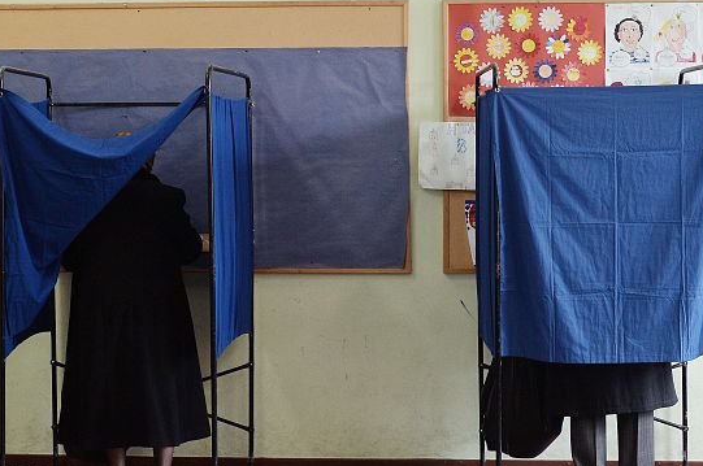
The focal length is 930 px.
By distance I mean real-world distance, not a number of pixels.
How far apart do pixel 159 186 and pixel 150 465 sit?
1.28 m

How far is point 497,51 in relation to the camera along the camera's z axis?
3.82 metres

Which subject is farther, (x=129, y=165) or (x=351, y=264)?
(x=351, y=264)

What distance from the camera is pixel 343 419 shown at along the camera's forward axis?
12.9ft

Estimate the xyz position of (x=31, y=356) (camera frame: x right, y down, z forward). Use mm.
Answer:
(-1356, 523, 4016)

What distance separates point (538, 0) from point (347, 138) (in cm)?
97

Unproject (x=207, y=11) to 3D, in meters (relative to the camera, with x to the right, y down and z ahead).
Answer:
(-0.60, -0.93, 3.89)

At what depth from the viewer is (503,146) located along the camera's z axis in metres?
3.13

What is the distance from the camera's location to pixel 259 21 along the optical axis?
388 centimetres

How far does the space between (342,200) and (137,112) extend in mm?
932

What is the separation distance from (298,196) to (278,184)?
0.31 feet

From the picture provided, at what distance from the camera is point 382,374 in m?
3.91

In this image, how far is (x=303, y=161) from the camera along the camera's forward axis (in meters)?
3.88

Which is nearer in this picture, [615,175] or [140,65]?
[615,175]

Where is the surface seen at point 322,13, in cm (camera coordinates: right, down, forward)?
(-12, -91, 386)

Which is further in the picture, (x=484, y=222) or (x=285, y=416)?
(x=285, y=416)

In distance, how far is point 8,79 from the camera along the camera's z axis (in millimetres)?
3957

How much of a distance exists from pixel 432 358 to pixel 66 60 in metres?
1.97

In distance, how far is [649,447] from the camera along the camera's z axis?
3.35 meters

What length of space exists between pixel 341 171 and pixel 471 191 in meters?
0.55

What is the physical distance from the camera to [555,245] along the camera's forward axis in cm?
311
